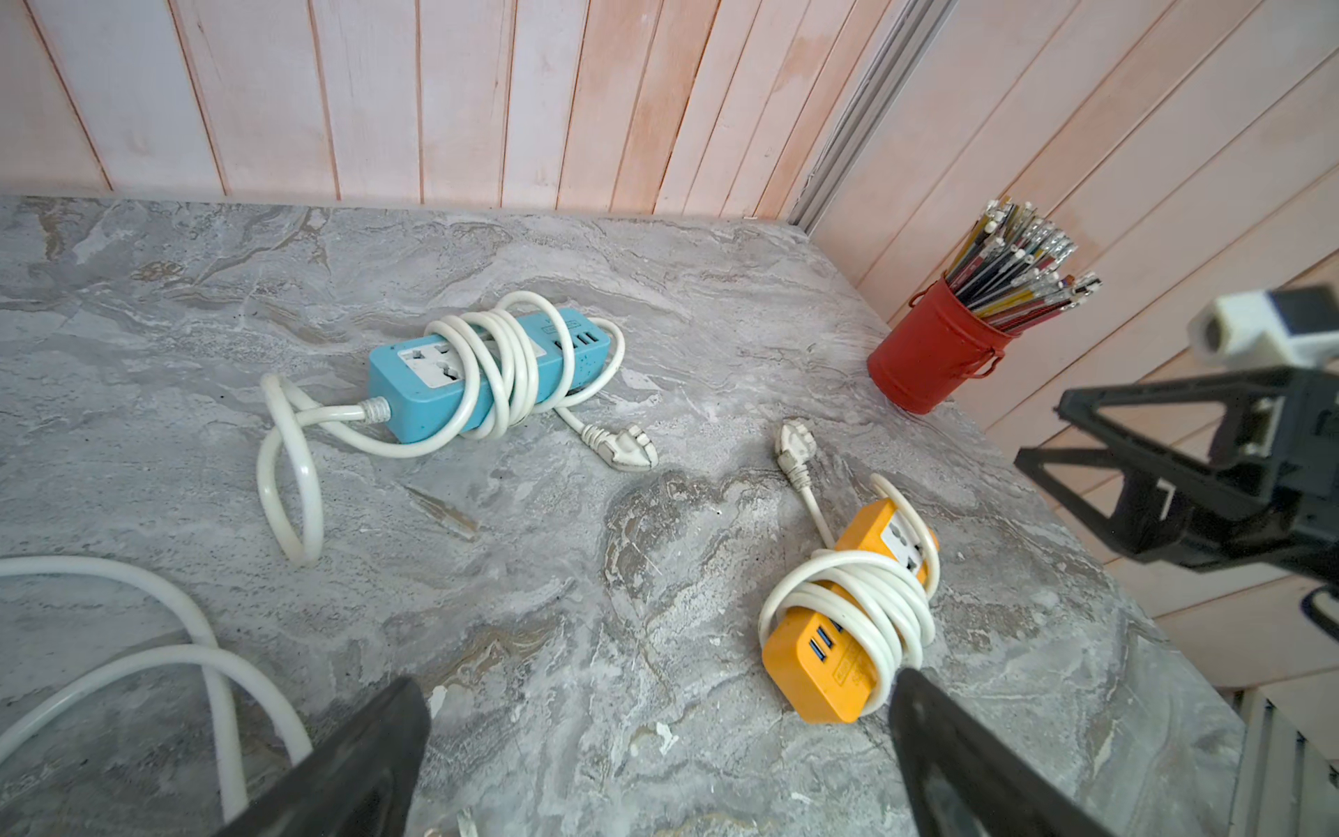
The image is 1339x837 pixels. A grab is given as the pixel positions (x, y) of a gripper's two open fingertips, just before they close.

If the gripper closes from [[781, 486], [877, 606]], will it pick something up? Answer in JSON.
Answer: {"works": false, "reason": "finger_hits_object"}

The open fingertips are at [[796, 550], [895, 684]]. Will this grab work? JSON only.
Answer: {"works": true}

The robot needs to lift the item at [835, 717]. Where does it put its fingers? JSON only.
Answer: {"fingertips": [[815, 545], [900, 707]]}

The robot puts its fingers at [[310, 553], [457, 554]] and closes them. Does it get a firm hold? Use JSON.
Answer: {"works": false, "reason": "misses"}

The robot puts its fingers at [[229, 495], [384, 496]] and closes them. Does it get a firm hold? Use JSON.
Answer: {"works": true}

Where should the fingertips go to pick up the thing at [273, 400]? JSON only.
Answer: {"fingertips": [[259, 481], [347, 466]]}

